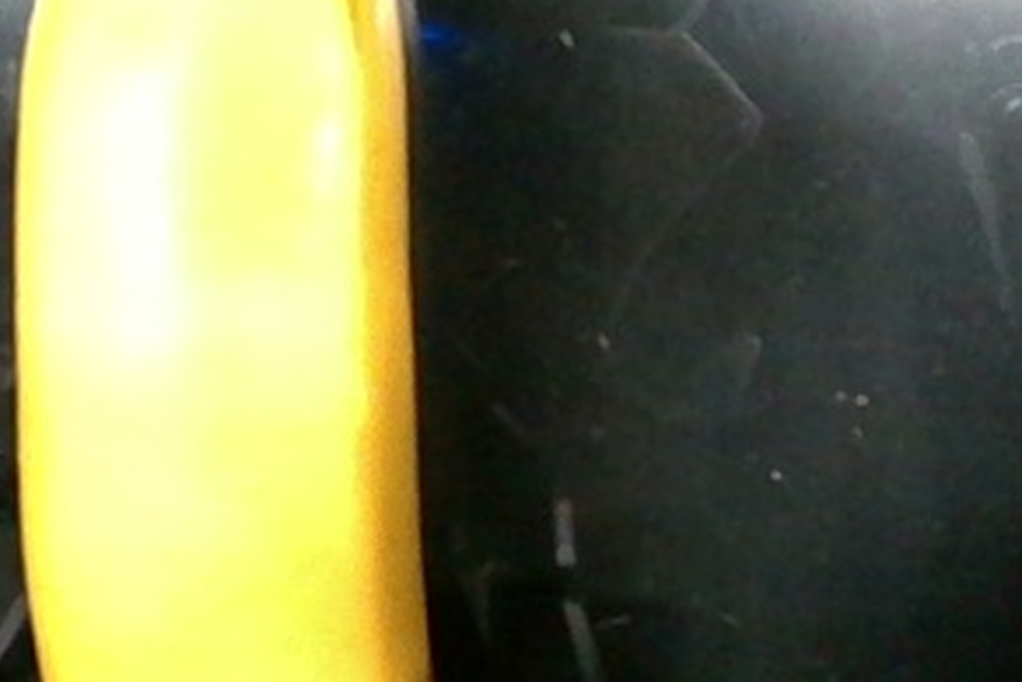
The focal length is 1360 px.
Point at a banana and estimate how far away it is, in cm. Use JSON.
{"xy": [215, 396], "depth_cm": 11.4}
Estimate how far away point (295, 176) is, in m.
0.113
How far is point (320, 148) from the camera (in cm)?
11.3
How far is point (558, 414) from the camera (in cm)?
15.2
